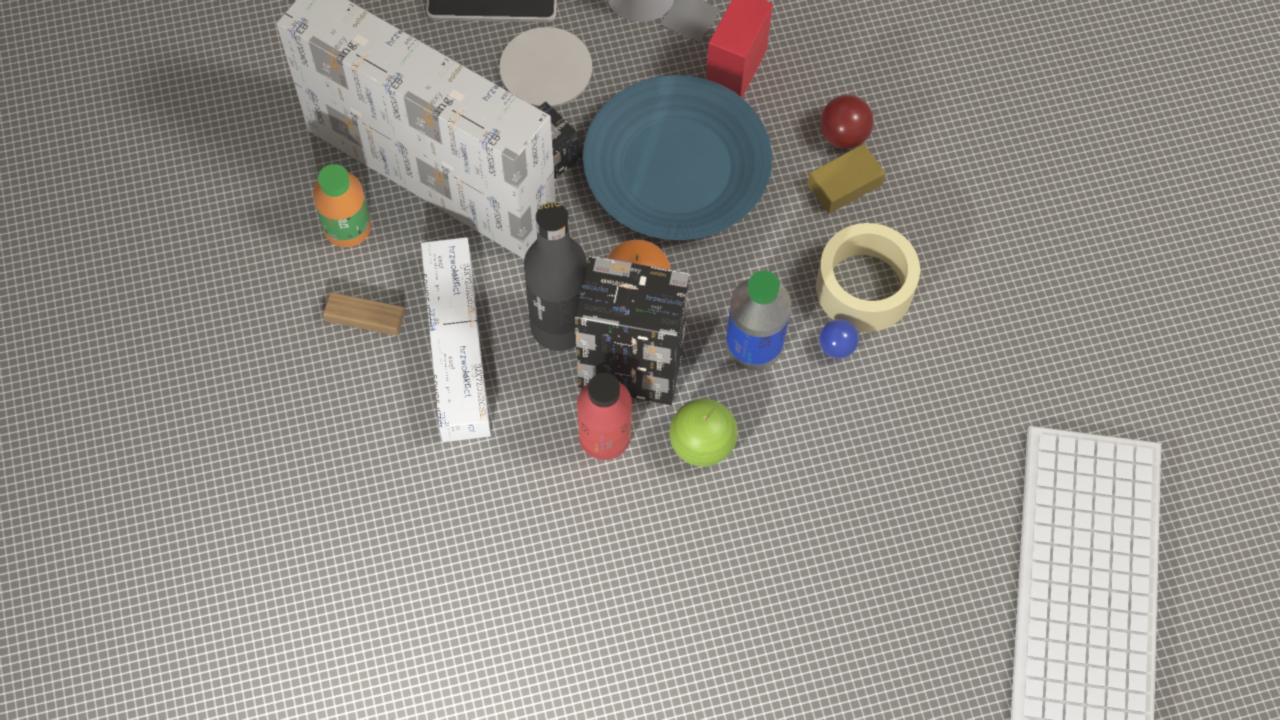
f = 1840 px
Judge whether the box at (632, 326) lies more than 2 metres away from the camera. Nope
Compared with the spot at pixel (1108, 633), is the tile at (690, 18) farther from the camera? Yep
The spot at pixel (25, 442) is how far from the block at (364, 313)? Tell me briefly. Around 0.35 metres, point to point.
